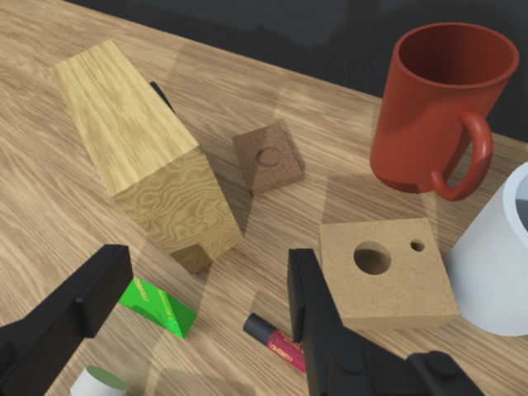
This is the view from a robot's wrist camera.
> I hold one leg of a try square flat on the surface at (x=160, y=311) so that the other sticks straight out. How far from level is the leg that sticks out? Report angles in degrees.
18
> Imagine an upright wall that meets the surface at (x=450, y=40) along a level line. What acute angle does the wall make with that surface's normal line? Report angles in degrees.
90
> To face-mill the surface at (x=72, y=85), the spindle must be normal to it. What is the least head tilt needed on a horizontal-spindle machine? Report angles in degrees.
90
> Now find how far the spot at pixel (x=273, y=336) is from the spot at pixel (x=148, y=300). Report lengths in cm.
8.9
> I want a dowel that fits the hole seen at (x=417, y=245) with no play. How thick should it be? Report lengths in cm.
0.9
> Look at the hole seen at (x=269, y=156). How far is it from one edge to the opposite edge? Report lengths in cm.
2.6
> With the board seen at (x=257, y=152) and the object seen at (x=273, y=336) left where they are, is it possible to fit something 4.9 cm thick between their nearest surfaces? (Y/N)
Y.
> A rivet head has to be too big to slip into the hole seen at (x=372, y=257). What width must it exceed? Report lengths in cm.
2.3
